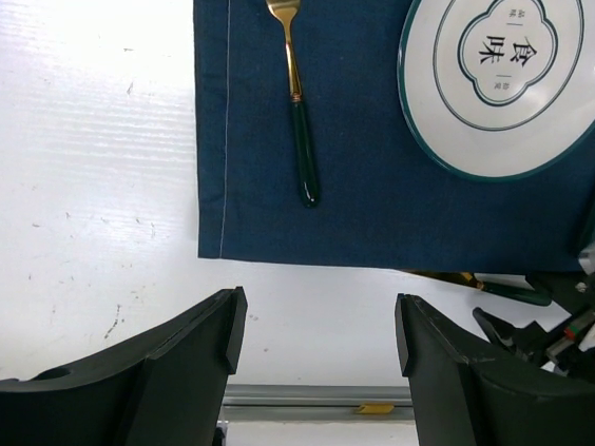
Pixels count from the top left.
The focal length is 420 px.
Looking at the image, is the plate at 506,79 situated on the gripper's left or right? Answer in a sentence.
With respect to the fingers, the plate at 506,79 is located on the right.

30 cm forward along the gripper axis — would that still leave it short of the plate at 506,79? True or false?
False

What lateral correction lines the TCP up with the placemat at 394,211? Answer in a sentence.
Measured sideways from the fingers, the position of the placemat at 394,211 is 5.5 cm to the right.

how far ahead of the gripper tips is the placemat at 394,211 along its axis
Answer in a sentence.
Along the gripper's pointing direction, the placemat at 394,211 lies ahead of the fingertips by 17.2 cm.

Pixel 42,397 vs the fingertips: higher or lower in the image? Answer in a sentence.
In the image, pixel 42,397 appears lower than the fingertips.

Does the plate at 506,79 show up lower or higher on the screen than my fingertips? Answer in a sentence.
In the frame, the plate at 506,79 appears higher than the fingertips.

